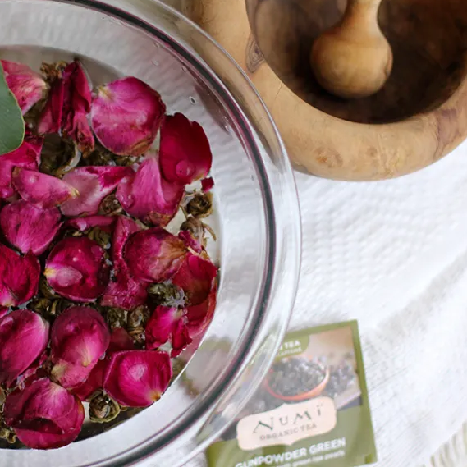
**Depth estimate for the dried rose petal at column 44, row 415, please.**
It's about 0.417 metres away.

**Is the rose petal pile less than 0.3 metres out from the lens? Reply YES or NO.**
NO.

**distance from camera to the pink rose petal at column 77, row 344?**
Roughly 0.418 metres.

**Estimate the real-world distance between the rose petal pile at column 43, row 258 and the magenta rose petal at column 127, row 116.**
Around 0.070 metres, point to point.

